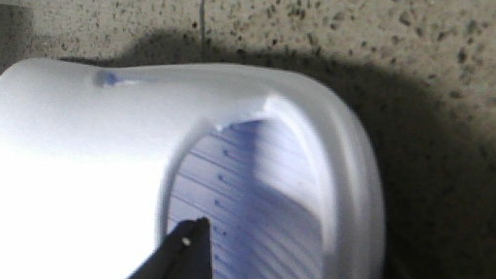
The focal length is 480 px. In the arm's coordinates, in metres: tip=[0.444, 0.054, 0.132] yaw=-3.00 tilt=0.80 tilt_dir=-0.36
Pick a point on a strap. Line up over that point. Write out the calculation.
Strap: at (71, 174)
Going straight down, the gripper lands at: (298, 249)
Gap right in the picture ≈ -0.062 m
Gap up in the picture ≈ 0.019 m
Picture right, in the arm's axes = (cos(yaw), sin(yaw)) = (cos(-3.00), sin(-3.00)) = (-0.990, -0.141)
Picture up, in the arm's axes = (-sin(yaw), cos(yaw)) = (0.141, -0.990)
Move = gap right * picture right + gap up * picture up = -0.062 * (-0.990, -0.141) + 0.019 * (0.141, -0.990) = (0.064, -0.010) m
Target = tip + move = (0.444, 0.054) + (0.064, -0.010) = (0.508, 0.044) m
Length of the move = sqrt(0.064^2 + (-0.010)^2) = 0.065 m
Lined up before moving (within 0.02 m)? 0.065 >= 0.02, so no
